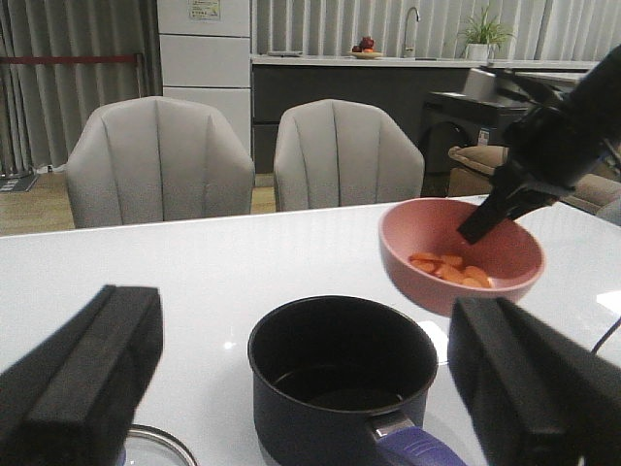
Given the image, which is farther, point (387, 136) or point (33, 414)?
point (387, 136)

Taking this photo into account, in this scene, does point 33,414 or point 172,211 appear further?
point 172,211

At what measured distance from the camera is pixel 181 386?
496 mm

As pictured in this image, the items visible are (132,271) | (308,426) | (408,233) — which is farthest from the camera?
(132,271)

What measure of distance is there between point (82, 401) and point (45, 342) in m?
0.016

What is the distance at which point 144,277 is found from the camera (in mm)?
715

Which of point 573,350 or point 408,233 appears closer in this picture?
point 573,350

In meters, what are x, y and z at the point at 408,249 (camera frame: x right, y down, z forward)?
(0.088, 0.035, 0.430)

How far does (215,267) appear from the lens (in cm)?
75.4

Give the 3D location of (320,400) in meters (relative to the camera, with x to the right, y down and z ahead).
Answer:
(0.009, 0.192, 0.486)

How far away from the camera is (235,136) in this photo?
4.441 ft

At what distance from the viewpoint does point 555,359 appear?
0.252 feet

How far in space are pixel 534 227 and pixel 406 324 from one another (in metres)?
0.623

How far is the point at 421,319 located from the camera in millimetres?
632

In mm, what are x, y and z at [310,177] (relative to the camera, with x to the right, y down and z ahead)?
(-1, -103, 1435)

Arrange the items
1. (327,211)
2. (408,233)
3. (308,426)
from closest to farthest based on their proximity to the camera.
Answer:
1. (308,426)
2. (408,233)
3. (327,211)

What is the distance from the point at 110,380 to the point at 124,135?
4.325 feet

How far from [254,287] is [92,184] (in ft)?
2.323

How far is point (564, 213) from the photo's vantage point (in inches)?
41.62

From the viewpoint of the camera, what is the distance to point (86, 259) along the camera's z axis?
75.9 centimetres

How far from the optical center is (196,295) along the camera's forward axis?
67.1 centimetres

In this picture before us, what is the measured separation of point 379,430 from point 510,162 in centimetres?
22.6

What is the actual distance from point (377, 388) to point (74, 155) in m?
1.006
